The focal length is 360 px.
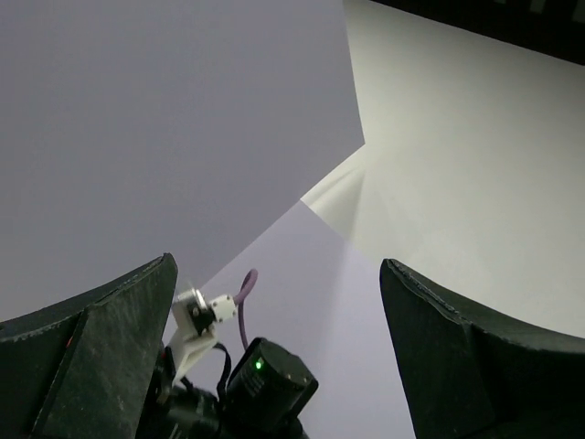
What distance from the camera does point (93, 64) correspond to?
2.083 feet

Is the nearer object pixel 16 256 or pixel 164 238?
pixel 16 256

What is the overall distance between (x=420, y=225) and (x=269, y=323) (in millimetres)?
593

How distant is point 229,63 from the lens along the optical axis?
0.786m

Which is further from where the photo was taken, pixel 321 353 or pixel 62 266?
pixel 321 353

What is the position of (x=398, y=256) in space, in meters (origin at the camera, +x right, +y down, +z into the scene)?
(0.349, 0.112, 1.159)

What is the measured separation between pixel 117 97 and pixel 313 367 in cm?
82.4

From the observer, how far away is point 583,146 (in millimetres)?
1198

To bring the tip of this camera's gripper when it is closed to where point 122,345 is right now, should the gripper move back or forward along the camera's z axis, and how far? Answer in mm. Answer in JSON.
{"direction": "back", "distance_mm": 45}

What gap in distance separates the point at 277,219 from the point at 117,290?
115.4 cm

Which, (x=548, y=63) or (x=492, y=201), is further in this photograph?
(x=548, y=63)

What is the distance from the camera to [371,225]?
4.065 feet

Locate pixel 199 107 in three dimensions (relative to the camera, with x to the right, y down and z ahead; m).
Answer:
(-0.207, -0.259, 0.807)

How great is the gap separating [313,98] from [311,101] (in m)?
0.013

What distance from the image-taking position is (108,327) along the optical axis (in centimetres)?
9.6

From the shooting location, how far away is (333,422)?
917 mm

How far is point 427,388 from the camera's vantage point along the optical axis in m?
0.098

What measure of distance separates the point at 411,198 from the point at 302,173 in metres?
0.404

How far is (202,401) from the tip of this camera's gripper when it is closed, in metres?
0.216

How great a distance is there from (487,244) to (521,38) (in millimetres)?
984

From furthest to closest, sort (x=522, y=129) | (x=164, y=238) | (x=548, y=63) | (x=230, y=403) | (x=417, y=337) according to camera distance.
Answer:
(x=548, y=63)
(x=522, y=129)
(x=164, y=238)
(x=230, y=403)
(x=417, y=337)

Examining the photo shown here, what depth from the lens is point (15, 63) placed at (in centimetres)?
57.2

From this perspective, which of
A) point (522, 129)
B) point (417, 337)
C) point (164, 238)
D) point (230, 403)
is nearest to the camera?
point (417, 337)

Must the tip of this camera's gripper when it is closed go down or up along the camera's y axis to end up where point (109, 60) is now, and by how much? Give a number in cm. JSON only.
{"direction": "up", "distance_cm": 31.1}

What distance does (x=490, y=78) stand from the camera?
145.9 cm

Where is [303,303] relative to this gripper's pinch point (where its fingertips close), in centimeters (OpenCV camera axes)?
(4.2, 23.3, 95.6)

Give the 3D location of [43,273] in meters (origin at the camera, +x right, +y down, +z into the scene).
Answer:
(-0.580, 0.120, 0.828)
